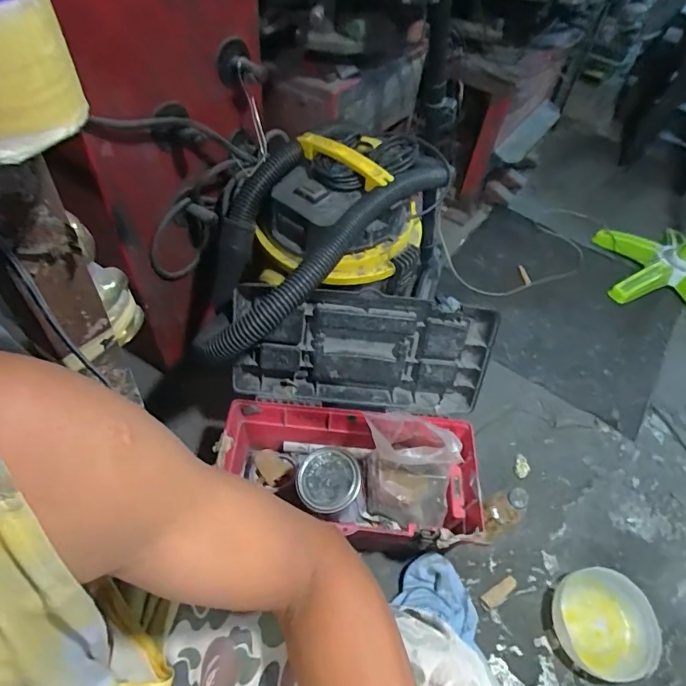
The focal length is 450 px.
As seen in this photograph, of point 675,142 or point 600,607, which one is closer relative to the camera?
point 600,607

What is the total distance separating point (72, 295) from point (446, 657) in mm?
399

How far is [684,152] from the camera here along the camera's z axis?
174.9cm

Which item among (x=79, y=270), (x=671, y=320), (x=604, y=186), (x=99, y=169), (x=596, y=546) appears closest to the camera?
(x=79, y=270)

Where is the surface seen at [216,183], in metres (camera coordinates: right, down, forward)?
(-0.232, -0.292, 0.835)

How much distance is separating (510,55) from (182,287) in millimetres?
1129

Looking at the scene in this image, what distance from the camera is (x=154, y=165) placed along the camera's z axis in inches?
27.38

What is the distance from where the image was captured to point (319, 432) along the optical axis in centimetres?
84.6

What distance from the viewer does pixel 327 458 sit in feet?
2.468

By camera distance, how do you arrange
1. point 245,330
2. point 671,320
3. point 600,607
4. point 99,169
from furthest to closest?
point 671,320, point 600,607, point 99,169, point 245,330

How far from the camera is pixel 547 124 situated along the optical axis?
1523mm

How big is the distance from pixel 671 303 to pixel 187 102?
1.363 metres

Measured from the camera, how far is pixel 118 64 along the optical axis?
63.7cm

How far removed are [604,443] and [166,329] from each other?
0.968 meters

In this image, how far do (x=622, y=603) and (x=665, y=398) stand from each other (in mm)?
536

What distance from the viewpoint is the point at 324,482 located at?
2.419 feet

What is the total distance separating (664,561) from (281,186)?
97.8 cm

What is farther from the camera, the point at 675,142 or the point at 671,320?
the point at 675,142

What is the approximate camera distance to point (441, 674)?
33.1cm

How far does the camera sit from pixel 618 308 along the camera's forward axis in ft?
4.266

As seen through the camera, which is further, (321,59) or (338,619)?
(321,59)

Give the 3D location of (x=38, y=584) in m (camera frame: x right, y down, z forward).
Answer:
(-0.129, 0.102, 0.193)

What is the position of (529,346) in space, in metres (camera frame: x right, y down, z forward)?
(0.472, 0.008, 1.153)
